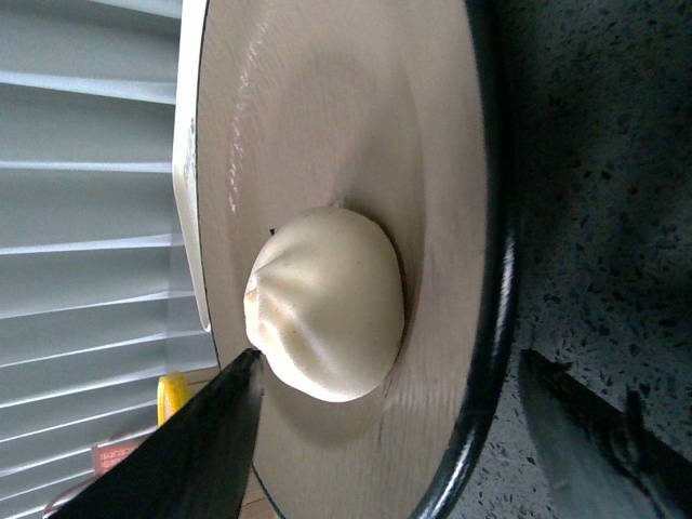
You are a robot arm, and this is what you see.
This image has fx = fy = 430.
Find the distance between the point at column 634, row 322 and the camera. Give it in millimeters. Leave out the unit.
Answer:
88
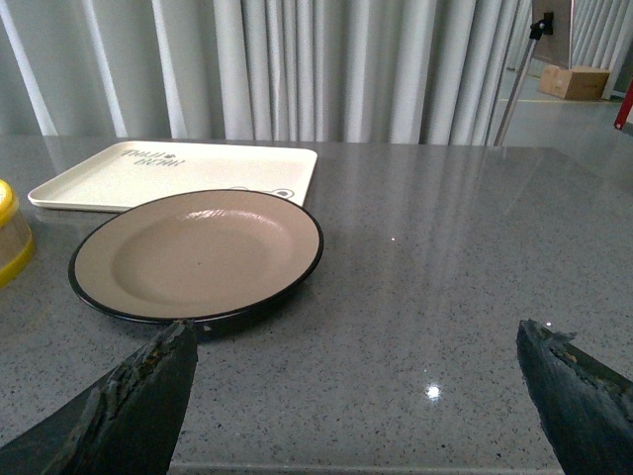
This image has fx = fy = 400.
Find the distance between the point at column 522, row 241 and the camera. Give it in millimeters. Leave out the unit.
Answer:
469
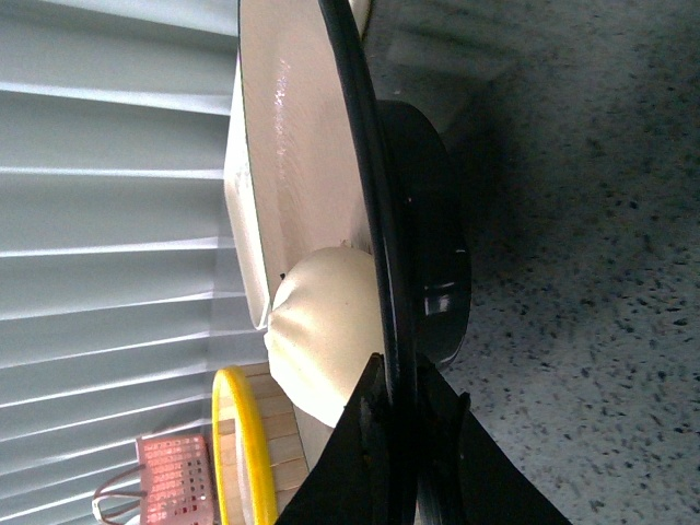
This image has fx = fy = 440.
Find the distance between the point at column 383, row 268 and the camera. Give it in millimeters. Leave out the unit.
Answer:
71
